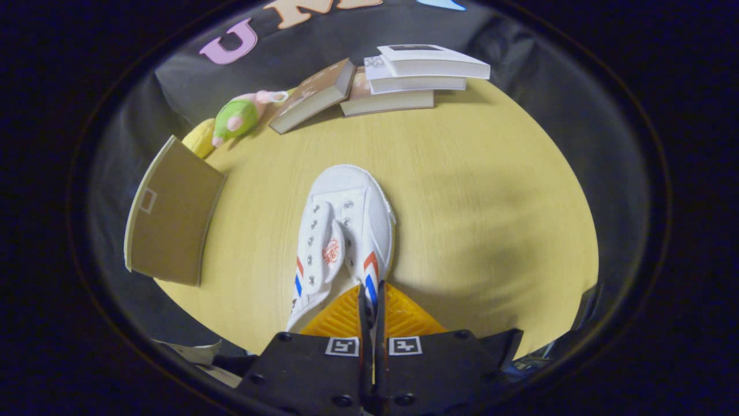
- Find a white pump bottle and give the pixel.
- Not found.
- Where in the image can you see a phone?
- Not in the image.
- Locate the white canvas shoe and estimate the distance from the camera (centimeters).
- x=346, y=229, 16.9 centimeters
